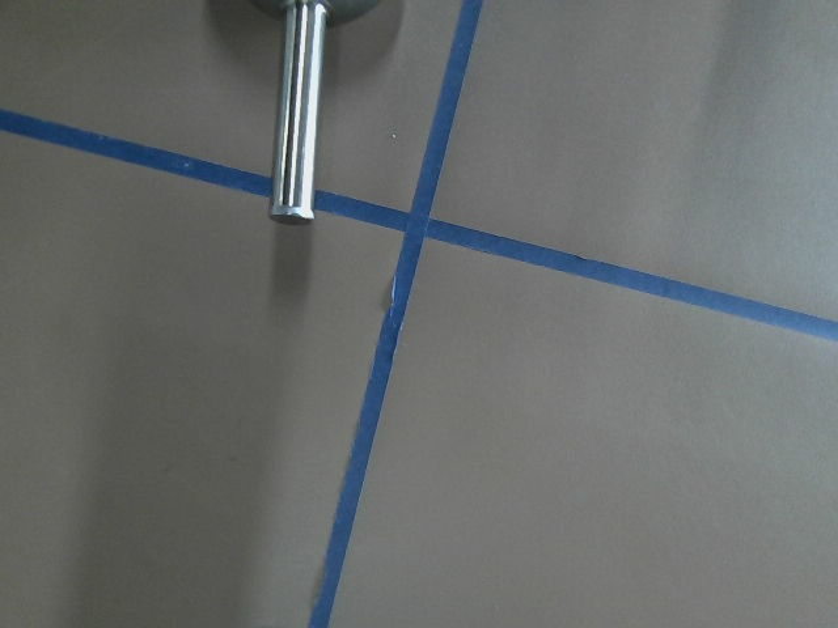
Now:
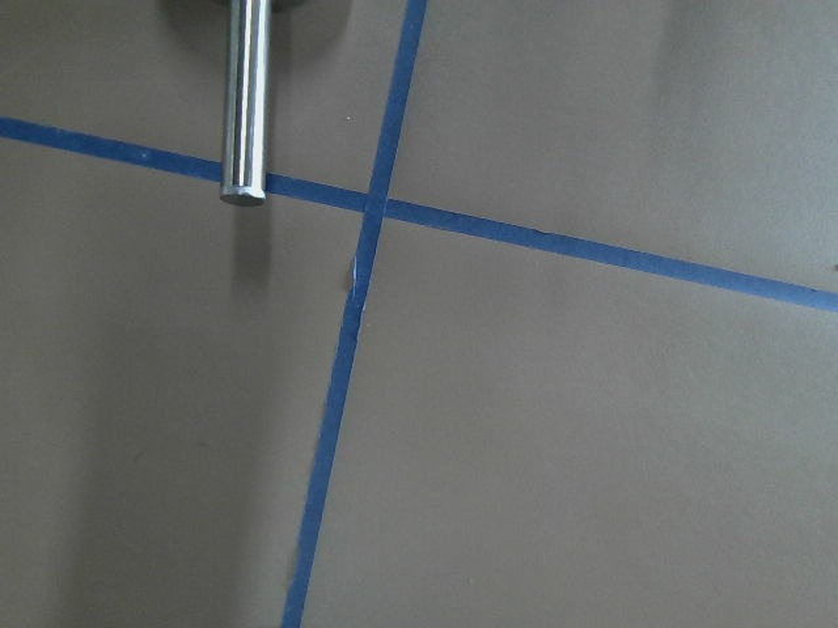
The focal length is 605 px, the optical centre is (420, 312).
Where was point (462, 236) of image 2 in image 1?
[503, 259]
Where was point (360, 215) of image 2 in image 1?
[401, 234]
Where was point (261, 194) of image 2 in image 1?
[310, 214]
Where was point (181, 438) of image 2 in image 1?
[212, 452]
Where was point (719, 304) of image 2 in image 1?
[757, 338]
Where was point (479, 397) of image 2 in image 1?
[513, 422]
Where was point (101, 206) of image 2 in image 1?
[141, 215]
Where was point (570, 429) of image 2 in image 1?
[602, 458]
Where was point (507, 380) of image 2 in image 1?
[541, 406]
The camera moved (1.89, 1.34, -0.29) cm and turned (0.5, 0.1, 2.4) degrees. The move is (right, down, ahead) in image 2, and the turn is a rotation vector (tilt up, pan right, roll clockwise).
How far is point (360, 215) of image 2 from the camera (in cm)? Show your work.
Same point in image 1: (401, 234)
Lens distortion: small
With the camera's turn undone = (401, 234) rotated by (-0.5, -0.1, -2.4) degrees = (397, 240)
Shift in x = 397 - 360 = 37 px
Pixels from centre = 397 - 420 = -23 px
Depth = (focal length × move right - pixels from centre × move ahead) / shift = (605 × 1.89 - (-23) × (-0.29)) / 37 = (1143.45 - 6.67) / 37 = 1136.78 / 37 = 30.7 cm
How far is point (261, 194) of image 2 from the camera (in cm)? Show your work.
Same point in image 1: (310, 214)
Lens distortion: small
With the camera's turn undone = (310, 214) rotated by (-0.5, -0.1, -2.4) degrees = (305, 224)
Shift in x = 305 - 261 = 44 px
Pixels from centre = 305 - 420 = -115 px
Depth = (focal length × move right - pixels from centre × move ahead) / shift = (605 × 1.89 - (-115) × (-0.29)) / 44 = (1143.45 - 33.35) / 44 = 1110.1 / 44 = 25.2 cm
